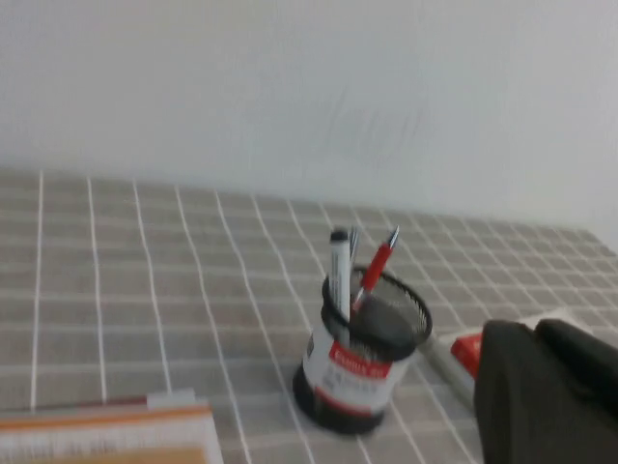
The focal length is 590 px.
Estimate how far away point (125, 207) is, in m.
0.684
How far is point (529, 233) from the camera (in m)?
0.936
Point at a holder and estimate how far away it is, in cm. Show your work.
Position in the image: (362, 362)
Edges: (318, 423), (392, 276)
Apparent span = √((392 - 318)² + (423 - 276)²) = 165 px
Physical span ≈ 13.4 cm
Distance = focal length · physical span / apparent span = 590 · 13.4 / 165 = 47.9 cm
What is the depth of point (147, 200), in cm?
71.0
